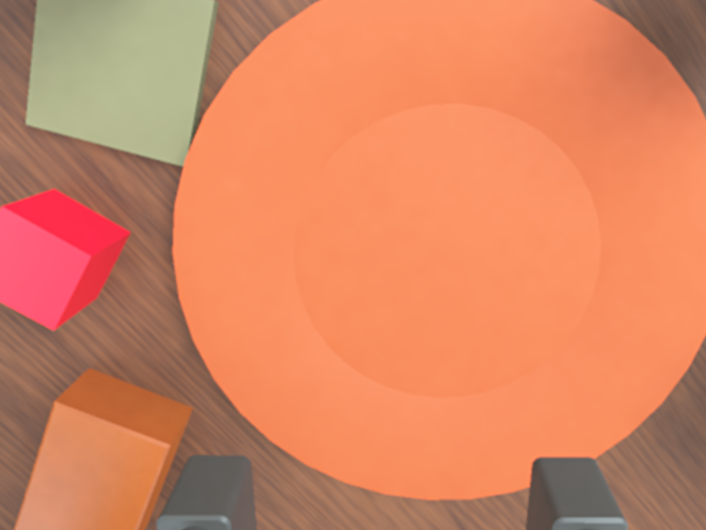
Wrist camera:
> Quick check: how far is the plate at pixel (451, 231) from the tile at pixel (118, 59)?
around 0.160 meters
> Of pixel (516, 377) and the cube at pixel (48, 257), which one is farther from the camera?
pixel (516, 377)
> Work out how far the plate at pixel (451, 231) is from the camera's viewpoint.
around 0.274 meters
